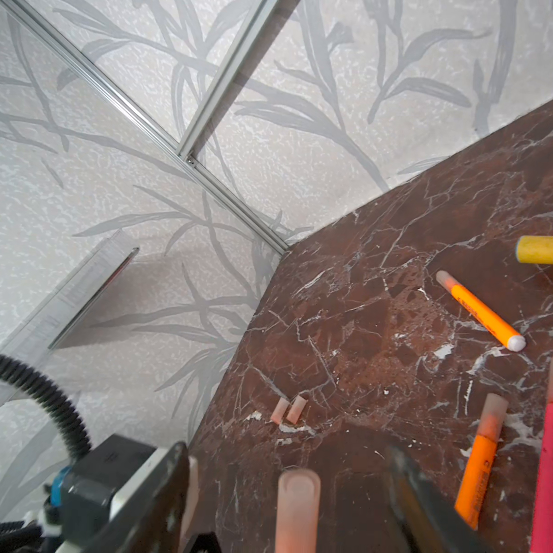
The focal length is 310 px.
(1) Would it be wrong to say the pink pen at (549,511) is in the right half of the picture?
Solution: No
(2) Scanning the photo bottom row first and moving up, which gets encountered earlier, the orange pen at (494,323) or the pink pen at (549,511)?
Solution: The pink pen
(3) If the pen cap at (491,423) were knocked straight sideways toward the farther of the photo's left and right edges, which edge would it head for, right or left?
Solution: Left
(4) If depth is the z coordinate along the optical axis, pointing away from the lens, is the depth of the orange pen at (494,323) lower than that of the pink pen at (549,511)?
Solution: No
(5) If the two were slid sideways, each keeping its distance from the camera, until they overlapped in the picture, which of the orange pen at (494,323) or the pink pen at (549,511) would be partly hidden?
Solution: The orange pen
